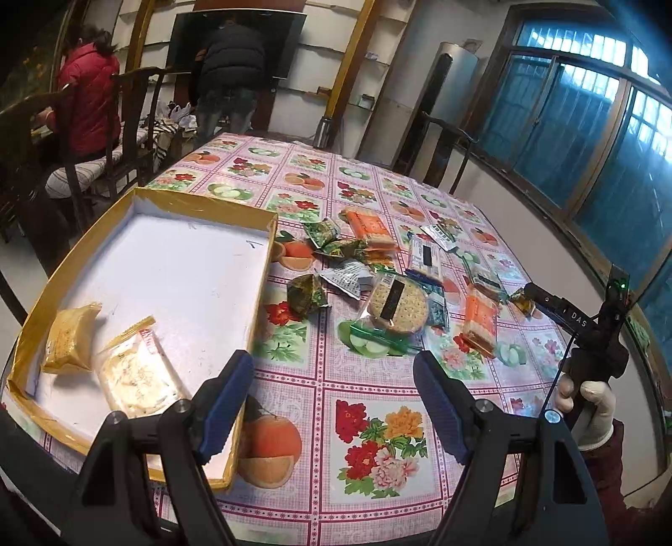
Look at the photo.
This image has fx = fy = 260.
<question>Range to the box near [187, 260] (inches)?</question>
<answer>10.6</answer>
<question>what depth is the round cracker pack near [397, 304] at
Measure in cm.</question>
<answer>29.4</answer>
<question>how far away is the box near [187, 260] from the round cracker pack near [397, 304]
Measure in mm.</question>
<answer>251</answer>
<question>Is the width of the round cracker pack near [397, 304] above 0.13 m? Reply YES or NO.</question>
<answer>NO</answer>
